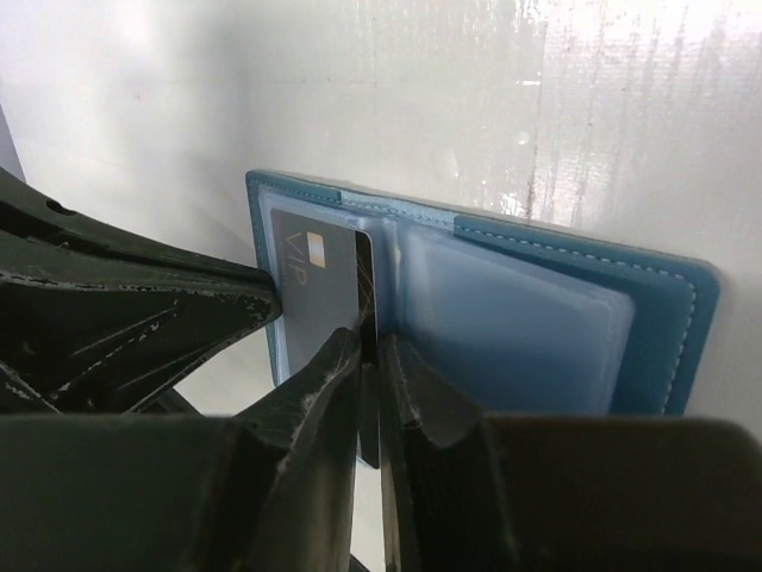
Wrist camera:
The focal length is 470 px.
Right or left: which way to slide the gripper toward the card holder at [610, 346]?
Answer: right
